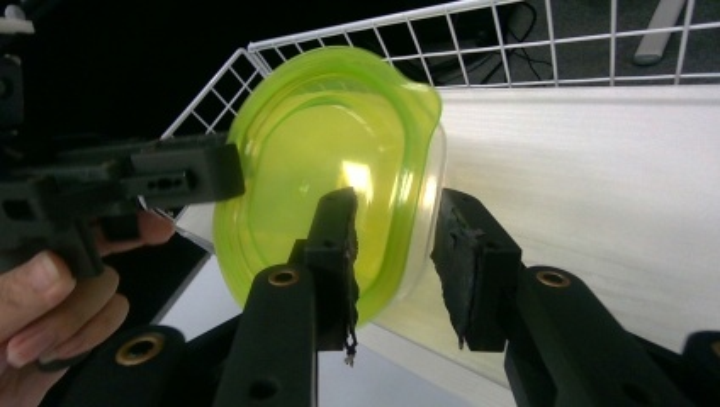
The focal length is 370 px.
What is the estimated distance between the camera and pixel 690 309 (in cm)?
13.0

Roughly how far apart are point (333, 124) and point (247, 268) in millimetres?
78

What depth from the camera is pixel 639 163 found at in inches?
6.34

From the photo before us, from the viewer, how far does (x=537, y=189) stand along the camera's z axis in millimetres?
179

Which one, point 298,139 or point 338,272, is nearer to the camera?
point 338,272

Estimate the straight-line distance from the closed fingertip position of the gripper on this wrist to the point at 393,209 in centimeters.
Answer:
2.4

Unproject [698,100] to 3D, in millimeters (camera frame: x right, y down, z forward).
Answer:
(148, -45, 160)

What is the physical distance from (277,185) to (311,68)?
5.5cm

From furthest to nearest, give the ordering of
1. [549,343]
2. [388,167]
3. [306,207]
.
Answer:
1. [306,207]
2. [388,167]
3. [549,343]

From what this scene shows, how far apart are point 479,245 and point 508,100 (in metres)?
0.16

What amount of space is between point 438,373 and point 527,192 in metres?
0.20

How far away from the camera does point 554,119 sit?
0.19 m

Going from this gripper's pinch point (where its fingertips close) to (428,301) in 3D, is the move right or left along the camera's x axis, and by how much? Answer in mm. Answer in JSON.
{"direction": "right", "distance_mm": 22}

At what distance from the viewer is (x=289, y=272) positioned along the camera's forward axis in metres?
0.07

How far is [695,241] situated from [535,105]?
0.10 metres

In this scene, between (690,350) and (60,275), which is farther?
(60,275)

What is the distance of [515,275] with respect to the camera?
0.245 feet

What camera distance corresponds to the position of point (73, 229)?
0.494 ft

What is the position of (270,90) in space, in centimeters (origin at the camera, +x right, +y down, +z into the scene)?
(-4.1, -5.2, 17.0)

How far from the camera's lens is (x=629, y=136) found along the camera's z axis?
0.553ft

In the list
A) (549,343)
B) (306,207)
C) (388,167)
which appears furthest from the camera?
(306,207)

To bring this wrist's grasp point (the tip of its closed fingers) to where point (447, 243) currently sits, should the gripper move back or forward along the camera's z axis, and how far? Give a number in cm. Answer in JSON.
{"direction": "back", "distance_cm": 1.8}

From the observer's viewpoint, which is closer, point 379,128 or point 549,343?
point 549,343

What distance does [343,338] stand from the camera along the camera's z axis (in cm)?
8.3

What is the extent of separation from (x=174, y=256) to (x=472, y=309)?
0.63 metres

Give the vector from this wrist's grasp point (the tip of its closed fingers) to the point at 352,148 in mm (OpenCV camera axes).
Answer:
(-12, -30, 45)

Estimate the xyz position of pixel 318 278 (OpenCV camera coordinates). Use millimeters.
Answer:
(-9, 16, 78)
